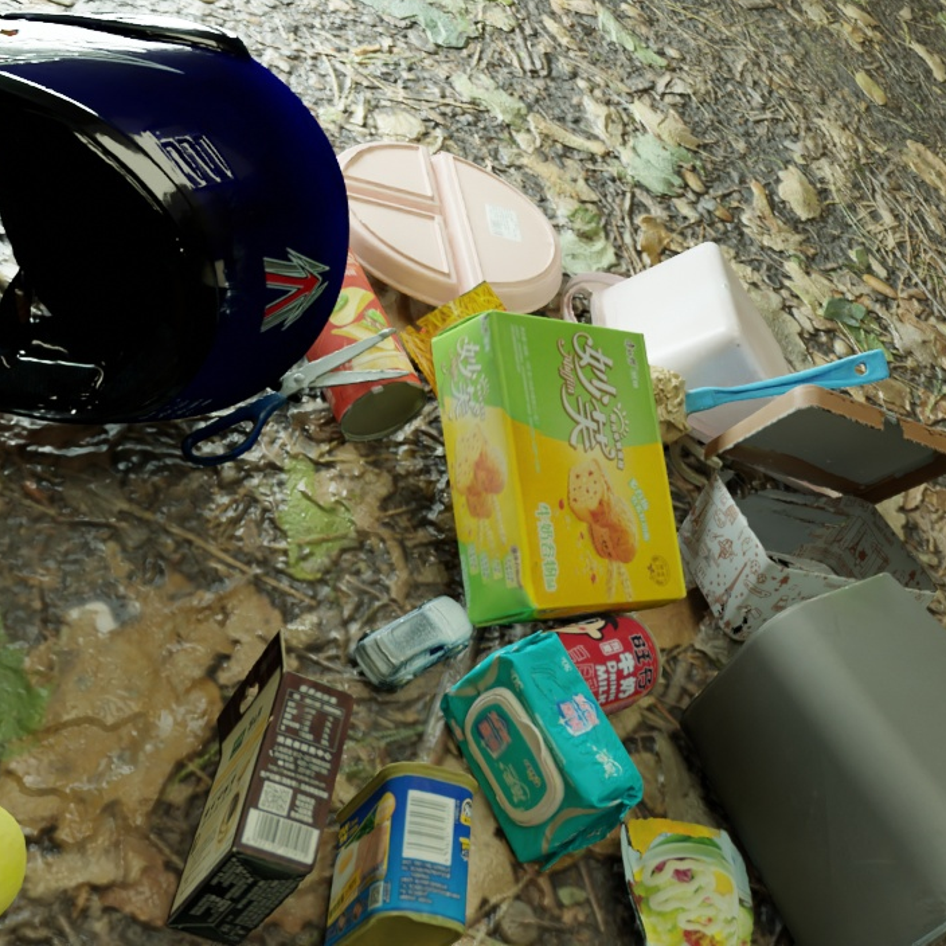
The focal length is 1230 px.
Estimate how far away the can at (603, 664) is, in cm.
84.4
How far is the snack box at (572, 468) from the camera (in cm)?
87.9
